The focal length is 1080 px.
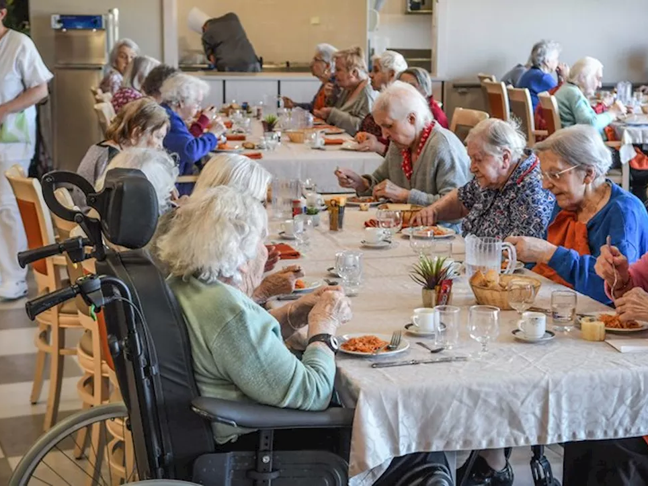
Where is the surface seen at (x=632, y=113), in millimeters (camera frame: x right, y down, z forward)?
(2351, -987, 8221)

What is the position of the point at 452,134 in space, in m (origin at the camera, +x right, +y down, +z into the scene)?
(0.56, -0.47, 4.68)

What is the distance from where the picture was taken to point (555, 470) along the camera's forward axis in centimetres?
342

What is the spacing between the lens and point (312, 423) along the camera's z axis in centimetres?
213

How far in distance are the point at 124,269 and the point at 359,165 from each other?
3.70m

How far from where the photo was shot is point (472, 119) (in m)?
5.71

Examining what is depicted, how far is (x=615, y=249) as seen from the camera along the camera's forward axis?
282 cm

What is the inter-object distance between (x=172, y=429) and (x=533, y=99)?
7934 mm

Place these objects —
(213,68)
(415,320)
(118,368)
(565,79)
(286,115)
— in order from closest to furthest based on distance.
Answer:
(118,368), (415,320), (286,115), (565,79), (213,68)

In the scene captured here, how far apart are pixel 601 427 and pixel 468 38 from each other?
32.2 feet

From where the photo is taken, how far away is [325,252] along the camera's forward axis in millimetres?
3512

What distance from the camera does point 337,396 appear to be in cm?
230

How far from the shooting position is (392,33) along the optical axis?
12.0 m

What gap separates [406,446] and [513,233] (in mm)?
1588

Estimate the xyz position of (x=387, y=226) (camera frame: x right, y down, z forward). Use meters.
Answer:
(0.23, -0.06, 3.83)

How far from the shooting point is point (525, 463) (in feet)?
11.3

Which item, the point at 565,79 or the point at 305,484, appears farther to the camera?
the point at 565,79

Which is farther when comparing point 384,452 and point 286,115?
point 286,115

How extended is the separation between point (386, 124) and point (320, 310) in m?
2.29

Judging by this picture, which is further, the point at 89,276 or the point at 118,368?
the point at 118,368

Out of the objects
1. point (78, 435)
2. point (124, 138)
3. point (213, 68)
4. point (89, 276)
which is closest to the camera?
point (89, 276)

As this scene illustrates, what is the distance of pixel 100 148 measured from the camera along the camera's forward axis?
179 inches

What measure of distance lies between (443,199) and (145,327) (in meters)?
2.31
